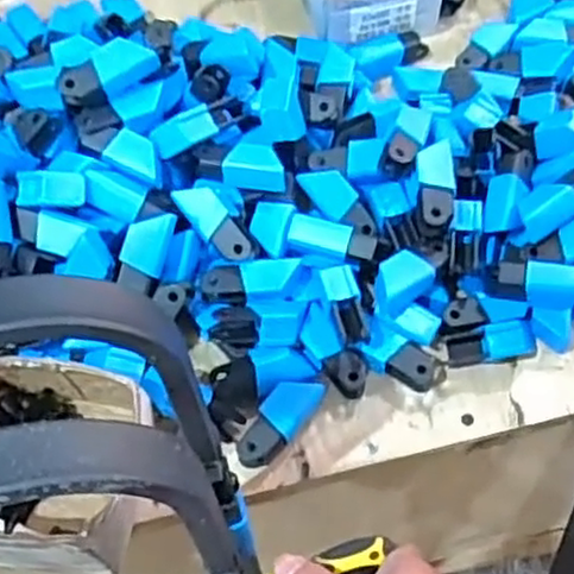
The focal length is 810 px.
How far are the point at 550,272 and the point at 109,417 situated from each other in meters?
0.391

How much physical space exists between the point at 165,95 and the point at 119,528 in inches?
15.57

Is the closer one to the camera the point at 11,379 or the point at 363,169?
the point at 11,379

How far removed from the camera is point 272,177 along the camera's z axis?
71.5 cm

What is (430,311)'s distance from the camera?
2.302ft

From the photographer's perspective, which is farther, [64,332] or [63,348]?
[63,348]

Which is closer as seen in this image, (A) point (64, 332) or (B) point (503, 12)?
(A) point (64, 332)

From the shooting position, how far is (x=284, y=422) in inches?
25.46

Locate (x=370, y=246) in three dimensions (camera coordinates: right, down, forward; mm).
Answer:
(71, -34, 684)

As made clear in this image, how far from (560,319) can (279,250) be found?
9.80 inches

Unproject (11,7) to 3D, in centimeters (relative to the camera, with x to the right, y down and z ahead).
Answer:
(-29.8, -30.2, 89.0)

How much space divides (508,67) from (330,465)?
463mm

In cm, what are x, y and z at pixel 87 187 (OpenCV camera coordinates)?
(-16.8, -8.4, 68.9)

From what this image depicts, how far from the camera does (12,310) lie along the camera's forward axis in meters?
0.385

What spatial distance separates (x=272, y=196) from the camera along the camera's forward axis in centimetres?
72.8

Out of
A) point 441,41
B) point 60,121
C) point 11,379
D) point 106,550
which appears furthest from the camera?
point 441,41

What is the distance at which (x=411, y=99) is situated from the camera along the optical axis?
829mm

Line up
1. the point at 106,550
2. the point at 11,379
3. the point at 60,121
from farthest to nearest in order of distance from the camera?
the point at 60,121, the point at 11,379, the point at 106,550

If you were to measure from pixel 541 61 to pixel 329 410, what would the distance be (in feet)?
1.427

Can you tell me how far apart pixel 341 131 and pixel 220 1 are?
26.0cm

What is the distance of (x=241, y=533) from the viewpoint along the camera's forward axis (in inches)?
20.89

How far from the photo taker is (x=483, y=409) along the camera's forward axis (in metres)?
0.670

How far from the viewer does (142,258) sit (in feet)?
2.223
